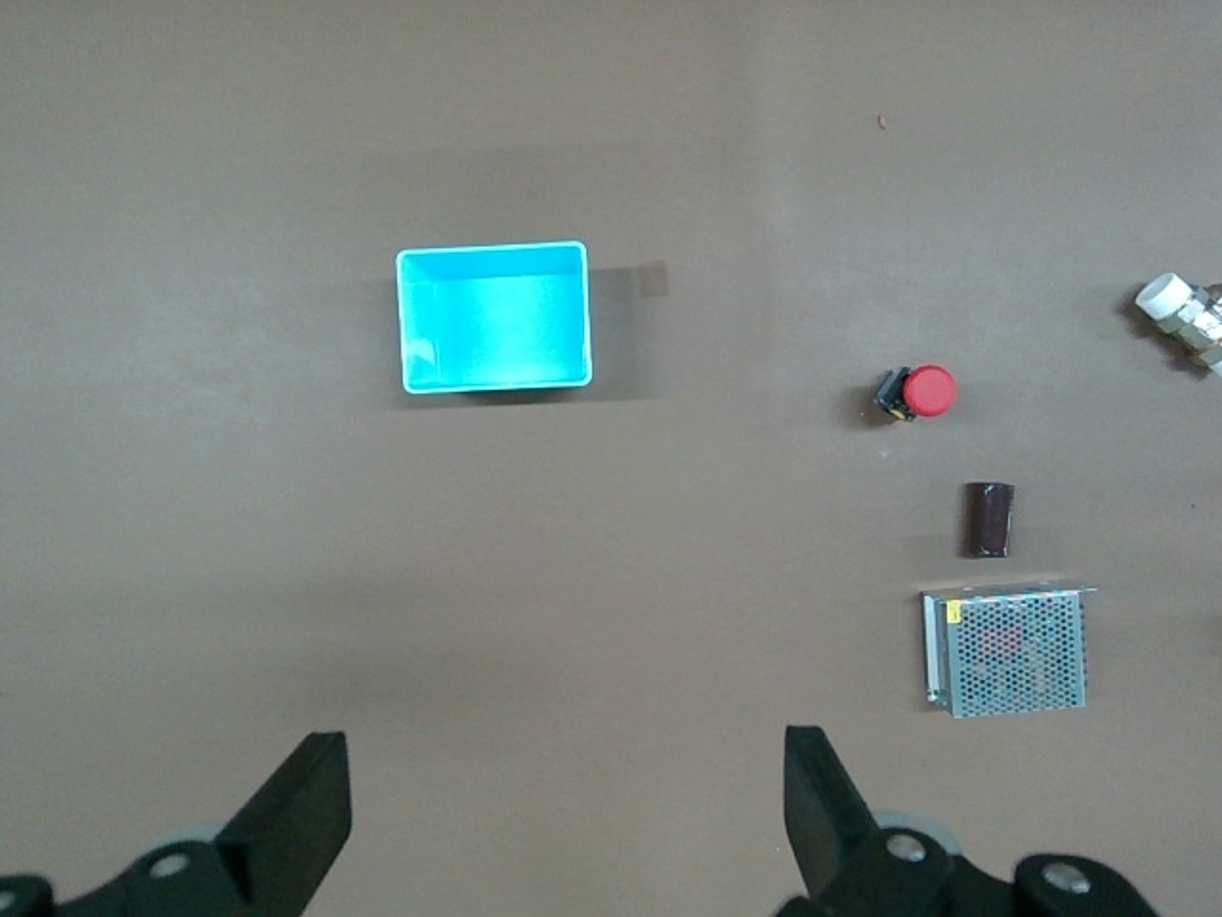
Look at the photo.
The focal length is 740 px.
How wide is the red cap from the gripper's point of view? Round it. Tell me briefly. The red cap has a width of 4 cm.
